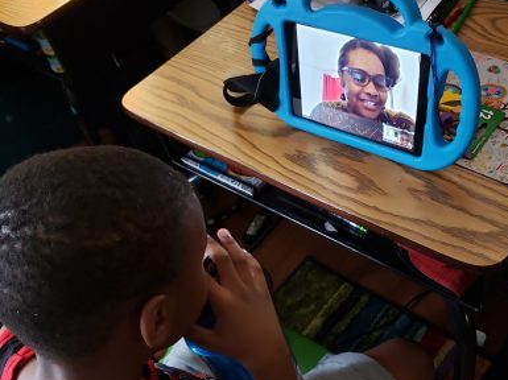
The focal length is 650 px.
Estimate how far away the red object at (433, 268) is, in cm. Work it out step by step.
Opposite edges: (401, 247), (471, 286)
Real span parallel to the image plane ≈ 11.1 cm
Span in the image = √((471 - 401)² + (286 - 247)²) = 80 px
Depth = focal length × real span / span in the image = 650 × 11.1 / 80 = 90.2 cm
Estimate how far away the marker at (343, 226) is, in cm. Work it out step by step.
Opposite edges: (323, 220), (367, 235)
Real span parallel to the image plane ≈ 7.1 cm
Span in the image = √((367 - 323)² + (235 - 220)²) = 46 px
Depth = focal length × real span / span in the image = 650 × 7.1 / 46 = 100.3 cm
